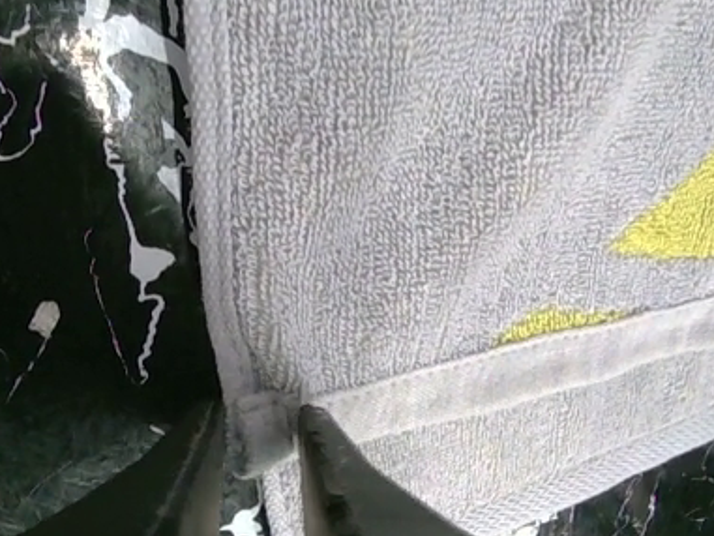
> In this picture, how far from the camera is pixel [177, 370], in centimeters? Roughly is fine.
About 14 cm
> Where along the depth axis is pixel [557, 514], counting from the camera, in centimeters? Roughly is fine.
About 22 cm
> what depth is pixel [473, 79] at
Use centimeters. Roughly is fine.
About 14 cm
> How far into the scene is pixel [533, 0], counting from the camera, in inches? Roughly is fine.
About 6 in
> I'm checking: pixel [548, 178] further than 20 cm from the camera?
No
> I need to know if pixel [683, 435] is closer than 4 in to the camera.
No
